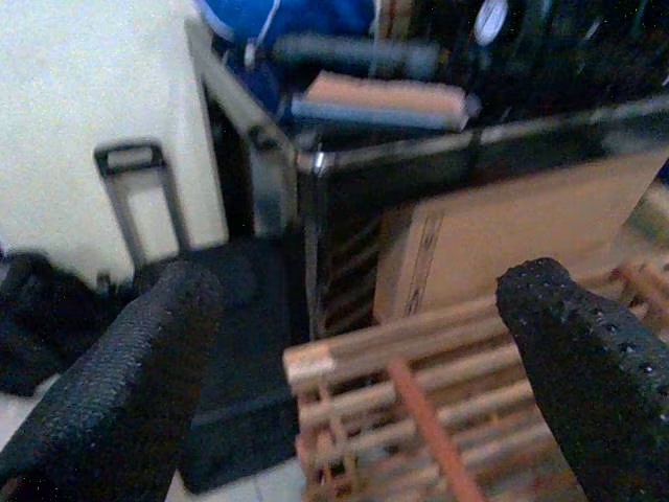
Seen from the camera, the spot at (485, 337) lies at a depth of forty-seven centimetres.
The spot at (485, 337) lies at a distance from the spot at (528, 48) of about thirty-three centimetres.
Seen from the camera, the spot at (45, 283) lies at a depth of eighty-two centimetres.
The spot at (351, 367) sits forty-four centimetres from the camera.
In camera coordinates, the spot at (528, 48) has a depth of forty-seven centimetres.
